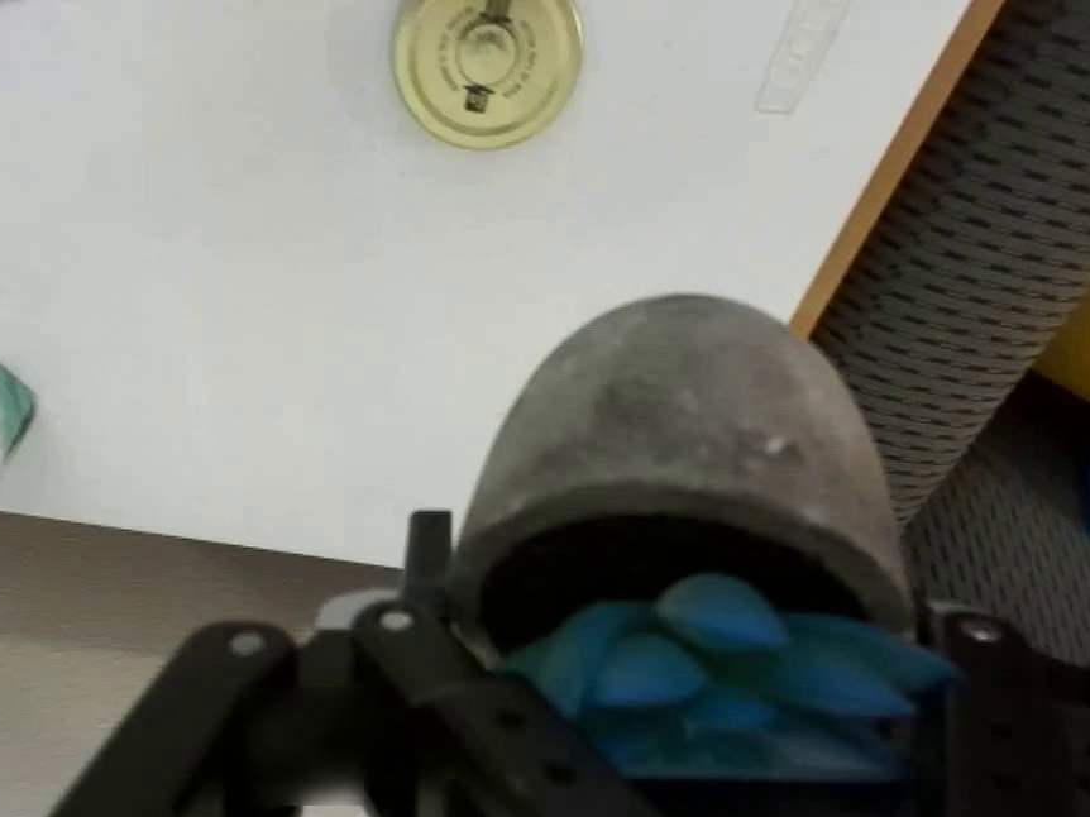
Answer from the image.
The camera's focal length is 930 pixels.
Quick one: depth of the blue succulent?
That's 4.1 inches.
